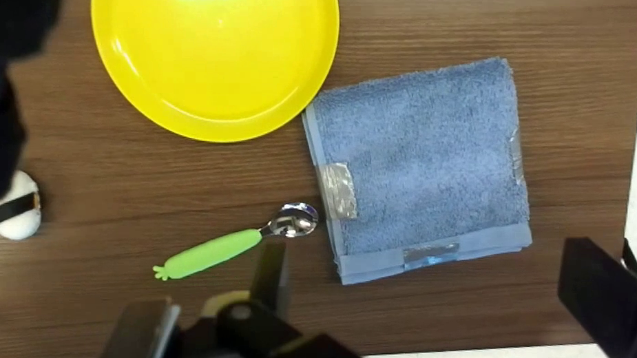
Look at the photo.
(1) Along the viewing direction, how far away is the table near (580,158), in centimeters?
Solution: The camera is 44.9 cm from the table near (580,158).
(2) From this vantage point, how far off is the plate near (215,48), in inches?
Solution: Depth: 16.5 in.
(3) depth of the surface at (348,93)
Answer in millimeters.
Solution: Somewhere near 418 mm.
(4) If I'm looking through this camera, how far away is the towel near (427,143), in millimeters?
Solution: Close to 425 mm.
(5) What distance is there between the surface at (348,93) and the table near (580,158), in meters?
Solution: It comes to 0.221 m.
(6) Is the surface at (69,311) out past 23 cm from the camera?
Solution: Yes.
